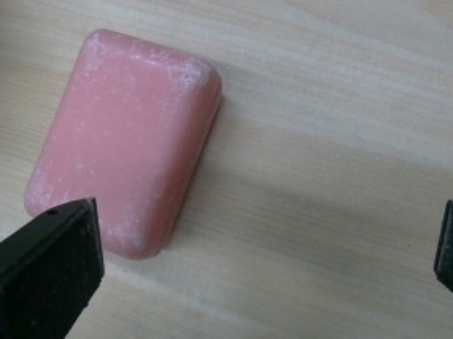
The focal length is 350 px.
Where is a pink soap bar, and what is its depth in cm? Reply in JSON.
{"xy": [127, 136], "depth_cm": 12.0}
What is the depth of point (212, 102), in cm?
12.7
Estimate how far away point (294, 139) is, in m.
0.14
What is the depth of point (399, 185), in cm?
13.4
